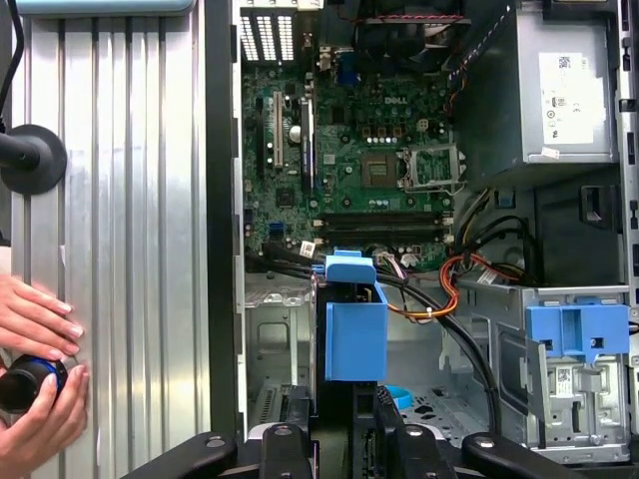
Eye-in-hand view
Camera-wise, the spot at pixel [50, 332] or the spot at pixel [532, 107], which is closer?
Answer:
spot at pixel [532, 107]
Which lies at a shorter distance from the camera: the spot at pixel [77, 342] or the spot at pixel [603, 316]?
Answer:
spot at pixel [603, 316]
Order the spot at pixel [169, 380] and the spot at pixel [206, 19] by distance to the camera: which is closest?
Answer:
spot at pixel [206, 19]
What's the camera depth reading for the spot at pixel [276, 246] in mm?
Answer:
395
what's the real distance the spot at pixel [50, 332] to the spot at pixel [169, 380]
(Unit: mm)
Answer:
142
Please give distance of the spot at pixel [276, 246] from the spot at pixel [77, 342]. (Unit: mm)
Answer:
274
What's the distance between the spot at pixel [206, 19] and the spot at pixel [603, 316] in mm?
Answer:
391
